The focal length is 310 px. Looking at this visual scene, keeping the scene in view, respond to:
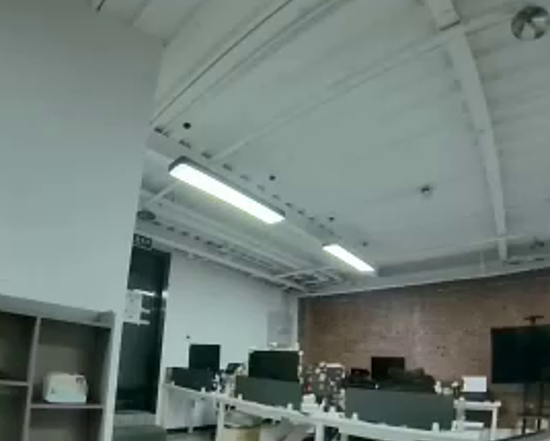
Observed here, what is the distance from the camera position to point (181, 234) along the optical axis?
2.728 m

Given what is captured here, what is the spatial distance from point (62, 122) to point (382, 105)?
4.503 ft

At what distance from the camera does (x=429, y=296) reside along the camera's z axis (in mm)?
3196

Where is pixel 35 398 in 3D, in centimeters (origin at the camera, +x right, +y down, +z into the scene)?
(-50.1, 37.1, 44.6)

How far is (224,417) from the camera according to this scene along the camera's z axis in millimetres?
1890

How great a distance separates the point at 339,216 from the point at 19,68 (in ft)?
7.507

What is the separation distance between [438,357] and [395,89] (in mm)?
2615

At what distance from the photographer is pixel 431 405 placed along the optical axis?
1.272m

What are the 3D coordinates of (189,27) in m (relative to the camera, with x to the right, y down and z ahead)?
(-0.272, -0.744, 1.110)

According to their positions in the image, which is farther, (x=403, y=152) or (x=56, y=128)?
(x=403, y=152)

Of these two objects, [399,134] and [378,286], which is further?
[378,286]

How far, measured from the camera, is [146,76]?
1.037 m

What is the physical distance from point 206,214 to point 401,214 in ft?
5.011

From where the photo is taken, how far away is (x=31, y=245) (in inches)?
22.41

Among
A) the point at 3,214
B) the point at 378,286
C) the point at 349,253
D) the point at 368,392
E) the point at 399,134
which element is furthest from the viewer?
the point at 378,286

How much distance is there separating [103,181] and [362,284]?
3.277m

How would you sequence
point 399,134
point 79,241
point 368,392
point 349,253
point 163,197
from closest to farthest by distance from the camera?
point 79,241
point 368,392
point 399,134
point 163,197
point 349,253

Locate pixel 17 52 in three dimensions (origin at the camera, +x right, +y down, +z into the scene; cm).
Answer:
(-67.3, -54.4, 67.2)

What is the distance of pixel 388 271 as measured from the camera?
3.542 m

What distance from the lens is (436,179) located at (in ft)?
6.951

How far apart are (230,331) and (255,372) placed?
1.193 meters

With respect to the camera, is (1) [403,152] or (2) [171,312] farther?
(2) [171,312]

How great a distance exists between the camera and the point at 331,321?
3.656 metres
